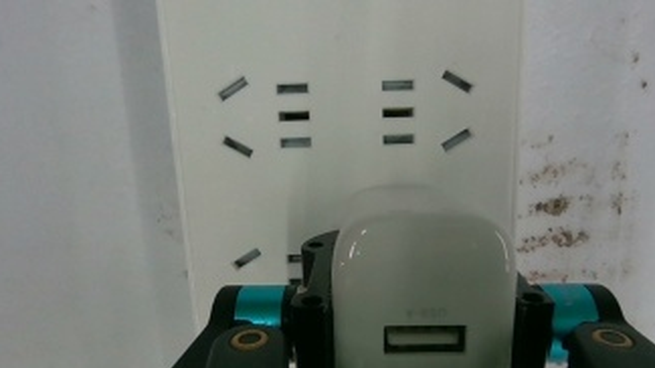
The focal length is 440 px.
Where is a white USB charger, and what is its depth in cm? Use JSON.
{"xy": [425, 344], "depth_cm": 7.7}
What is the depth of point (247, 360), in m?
0.066
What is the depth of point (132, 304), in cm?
14.7
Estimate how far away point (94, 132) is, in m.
0.135
